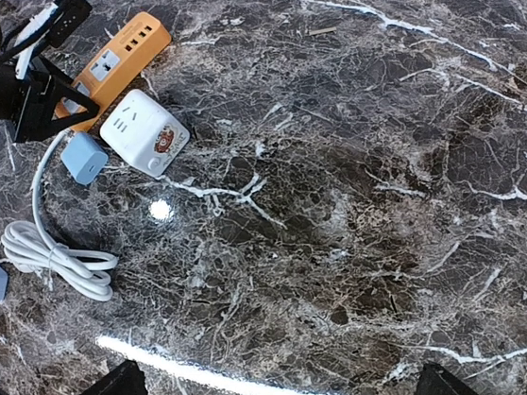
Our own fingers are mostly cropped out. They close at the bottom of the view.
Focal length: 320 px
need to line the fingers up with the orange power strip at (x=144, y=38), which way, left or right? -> Going by the photo, left.
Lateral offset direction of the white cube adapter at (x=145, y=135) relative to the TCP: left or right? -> Hmm, left.
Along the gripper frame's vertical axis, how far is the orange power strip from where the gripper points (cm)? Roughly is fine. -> Just 14cm up.
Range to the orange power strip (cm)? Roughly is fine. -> The camera is 30cm from the orange power strip.
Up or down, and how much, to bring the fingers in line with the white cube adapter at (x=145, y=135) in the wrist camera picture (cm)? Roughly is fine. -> A correction of 4cm up.
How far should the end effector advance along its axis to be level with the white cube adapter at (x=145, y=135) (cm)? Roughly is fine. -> 20cm more.
